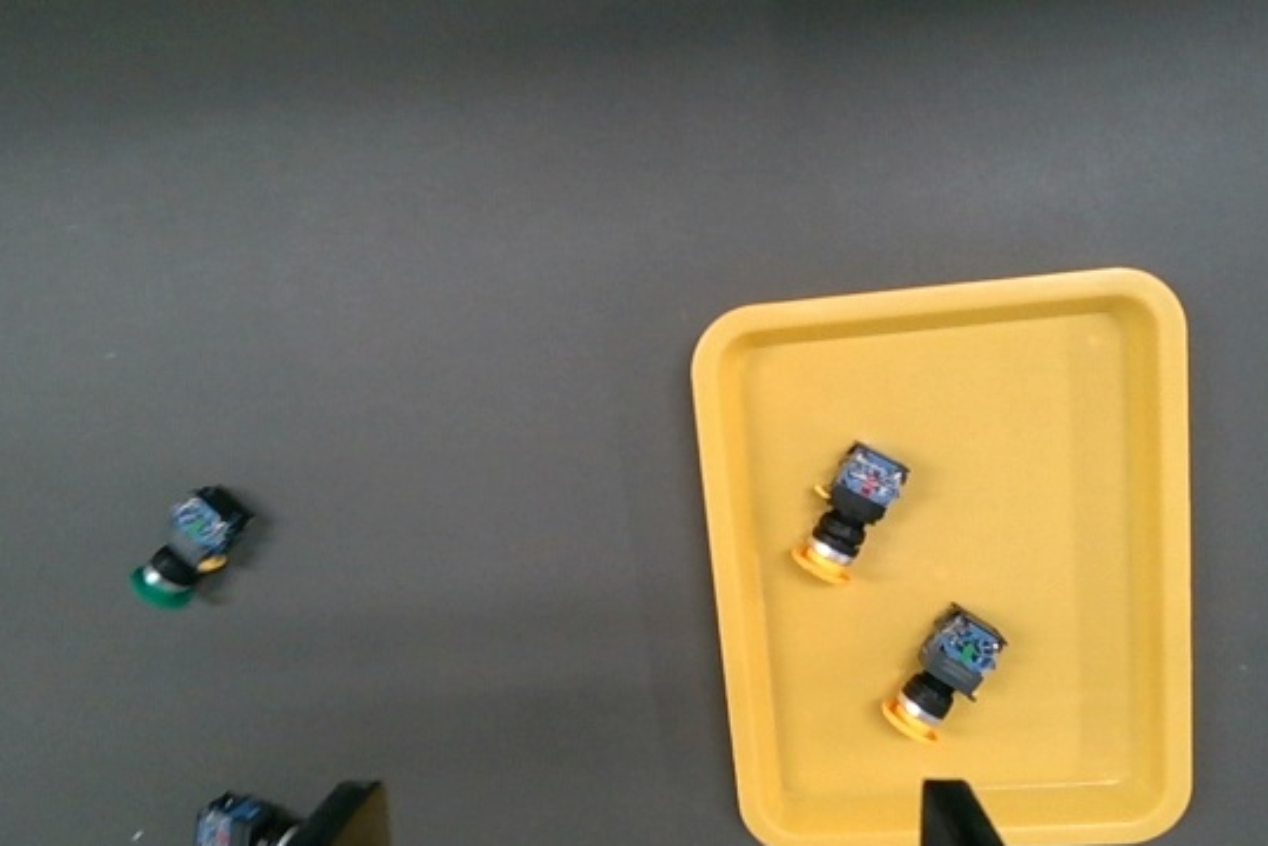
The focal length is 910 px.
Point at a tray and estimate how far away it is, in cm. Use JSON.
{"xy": [1064, 393], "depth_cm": 51.8}
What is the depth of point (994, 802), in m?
0.56
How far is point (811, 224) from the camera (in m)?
0.52
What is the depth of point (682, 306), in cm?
53.4
